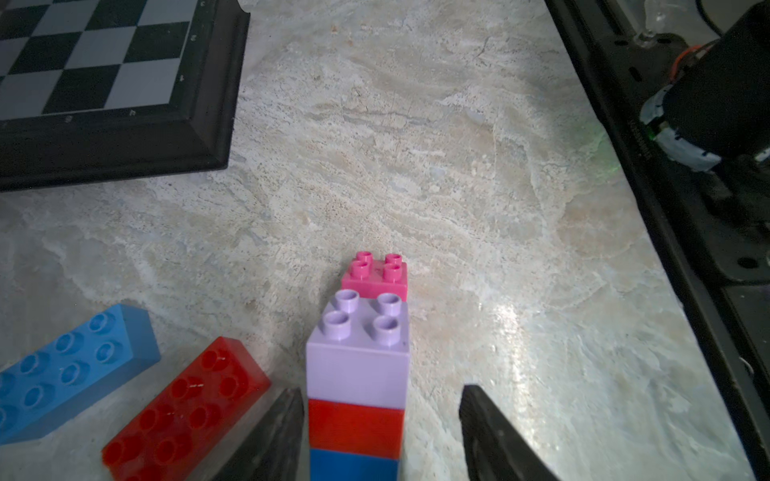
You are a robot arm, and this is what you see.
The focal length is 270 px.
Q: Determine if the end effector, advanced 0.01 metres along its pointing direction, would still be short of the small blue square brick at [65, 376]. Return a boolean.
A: true
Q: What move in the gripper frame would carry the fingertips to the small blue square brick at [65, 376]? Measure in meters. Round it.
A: 0.15 metres left, 0.02 metres down, 0.02 metres forward
